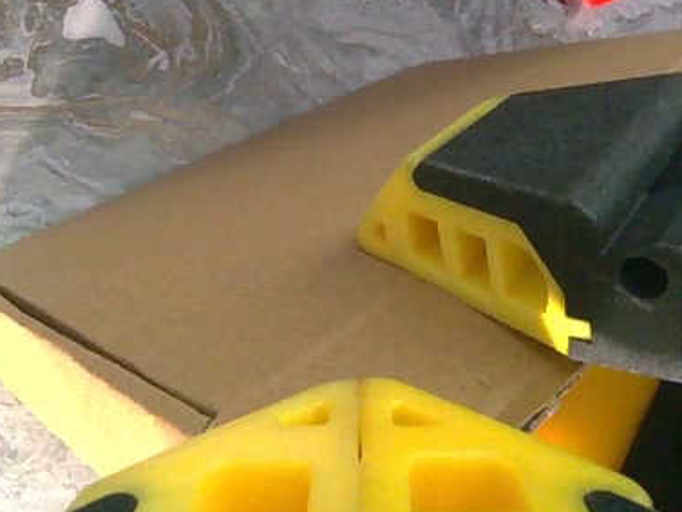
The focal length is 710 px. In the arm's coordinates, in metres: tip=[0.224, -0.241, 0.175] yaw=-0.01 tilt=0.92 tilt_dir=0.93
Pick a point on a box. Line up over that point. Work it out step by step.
Box: pixel (214, 293)
Going straight down, the gripper lands at: (239, 403)
Offset right in the picture: about 0.010 m (measured in the arm's xy plane; from this camera angle, the point appears left of the landing spot)
Offset up in the picture: about 0.019 m
Picture right, in the arm's axes = (cos(yaw), sin(yaw)) = (cos(-0.01), sin(-0.01)) = (1.000, -0.010)
Picture up, in the arm's axes = (-sin(yaw), cos(yaw)) = (0.010, 1.000)
Move = offset right * picture right + offset up * picture up = 0.010 * (1.000, -0.010) + 0.019 * (0.010, 1.000) = (0.010, 0.019) m
New position = tip + move = (0.224, -0.241) + (0.010, 0.019) = (0.234, -0.222) m
Length of the move = sqrt(0.010^2 + 0.019^2) = 0.021 m
Lined up to begin with (within 0.02 m)? 0.021 >= 0.02, so no
